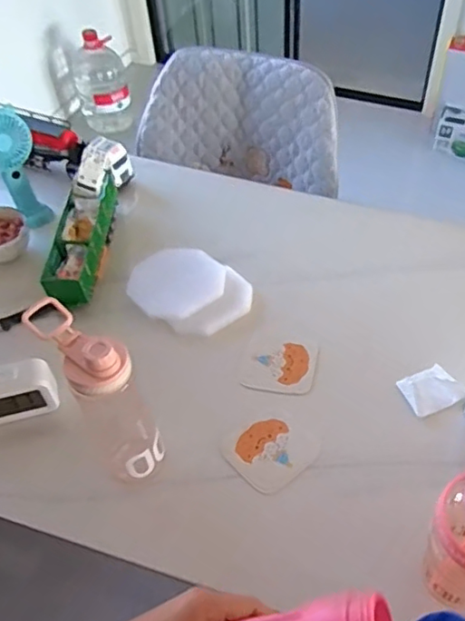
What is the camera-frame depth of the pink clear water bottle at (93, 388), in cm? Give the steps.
Opposite edges: (45, 296), (151, 475)
Real size across the line of sight ~ 25.0 cm
Size in the image = sqrt((151 - 45)**2 + (475 - 296)**2) = 208 px
Focal length ~ 560 px
Depth = focal length * real size / size in the image = 560 * 25.0 / 208 = 67.3 cm
